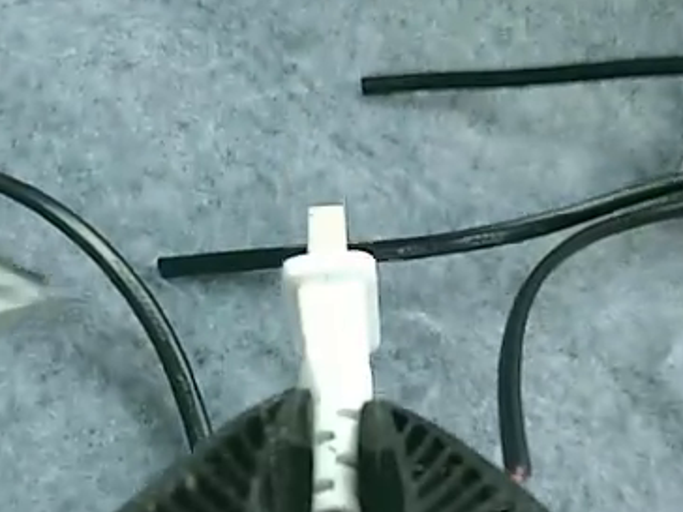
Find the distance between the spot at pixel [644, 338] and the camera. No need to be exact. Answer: I'd estimate 21 cm.
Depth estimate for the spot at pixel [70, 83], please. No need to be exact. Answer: The camera is 24 cm from the spot at pixel [70, 83].
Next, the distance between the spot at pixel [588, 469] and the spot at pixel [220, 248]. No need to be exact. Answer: Around 11 cm, point to point.
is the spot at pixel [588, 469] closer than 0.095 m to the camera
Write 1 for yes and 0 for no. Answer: 0
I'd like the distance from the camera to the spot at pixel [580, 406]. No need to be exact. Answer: Close to 21 cm.
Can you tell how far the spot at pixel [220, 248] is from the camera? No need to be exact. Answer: Approximately 22 cm.
